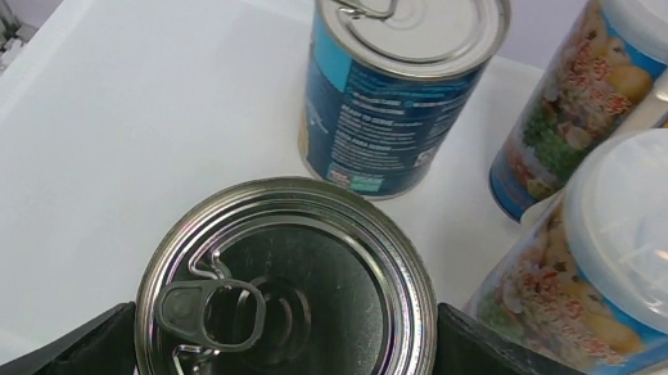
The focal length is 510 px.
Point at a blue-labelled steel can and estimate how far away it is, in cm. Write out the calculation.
Location: (411, 22)
Endpoints: (314, 18), (464, 104)
Apparent size = sqrt((464 - 314)**2 + (104 - 18)**2) = 173 px
True size ~ 7.7 cm
Depth = focal length * true size / apparent size = 510 * 7.7 / 173 = 22.7 cm
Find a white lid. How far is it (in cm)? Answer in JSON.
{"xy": [628, 199], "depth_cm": 13.9}
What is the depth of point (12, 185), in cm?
28.2
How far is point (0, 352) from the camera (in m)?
0.245
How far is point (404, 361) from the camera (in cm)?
12.9
